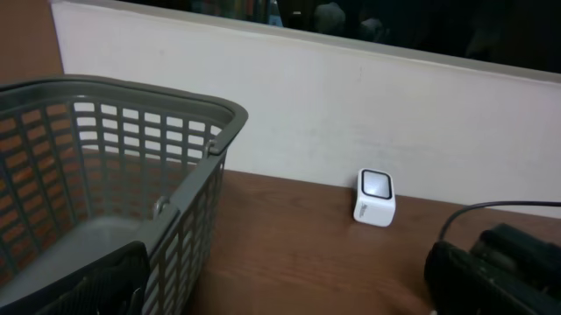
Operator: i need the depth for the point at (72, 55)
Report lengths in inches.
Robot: 26.7in
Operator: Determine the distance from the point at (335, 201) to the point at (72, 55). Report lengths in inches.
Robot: 28.9in
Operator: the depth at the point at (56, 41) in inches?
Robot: 25.9in
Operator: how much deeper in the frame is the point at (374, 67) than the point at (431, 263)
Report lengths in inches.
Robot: 21.4in
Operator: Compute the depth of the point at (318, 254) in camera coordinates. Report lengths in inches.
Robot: 21.7in
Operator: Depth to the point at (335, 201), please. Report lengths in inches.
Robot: 28.2in
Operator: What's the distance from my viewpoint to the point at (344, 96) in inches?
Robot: 26.4in
